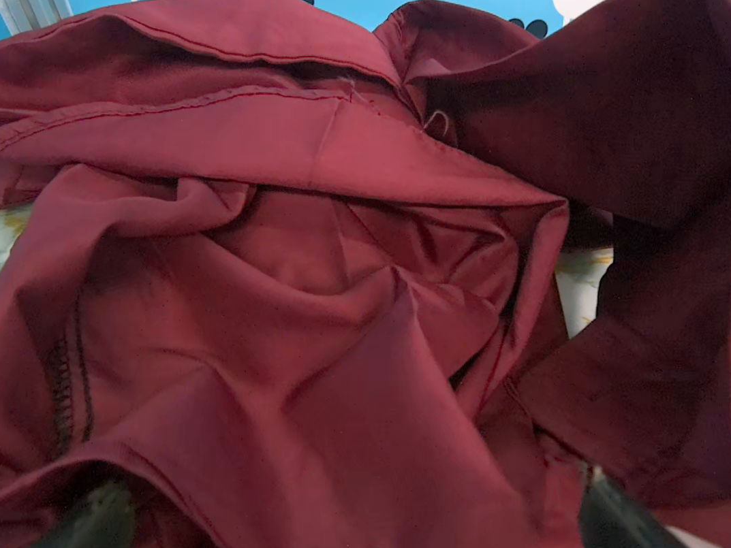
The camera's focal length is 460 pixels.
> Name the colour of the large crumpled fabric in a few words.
Dark red, or maroon
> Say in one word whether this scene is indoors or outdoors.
Indoors
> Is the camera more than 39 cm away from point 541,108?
Nope
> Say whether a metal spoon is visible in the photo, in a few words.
No, there isn't one.
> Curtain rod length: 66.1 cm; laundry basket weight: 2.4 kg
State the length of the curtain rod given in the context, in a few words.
66.1 cm
